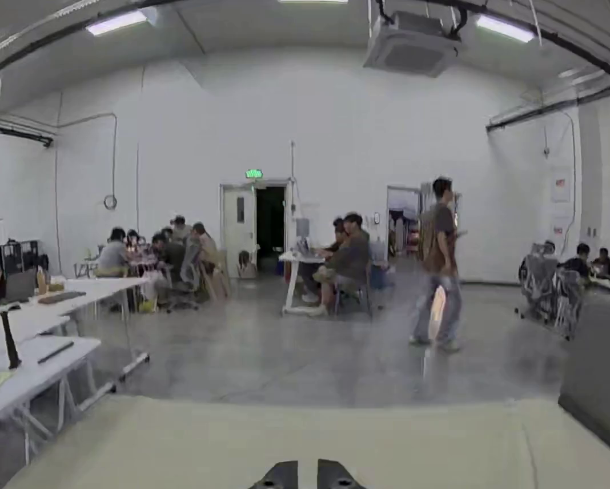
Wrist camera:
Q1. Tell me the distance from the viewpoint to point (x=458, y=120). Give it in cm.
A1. 667.6

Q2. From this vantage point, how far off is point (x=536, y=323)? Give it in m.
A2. 4.032

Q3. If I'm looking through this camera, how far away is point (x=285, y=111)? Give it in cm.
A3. 671.2

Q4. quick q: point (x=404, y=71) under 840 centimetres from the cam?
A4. yes

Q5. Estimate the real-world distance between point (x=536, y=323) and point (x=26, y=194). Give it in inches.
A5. 451.2

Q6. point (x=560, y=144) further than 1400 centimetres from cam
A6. no

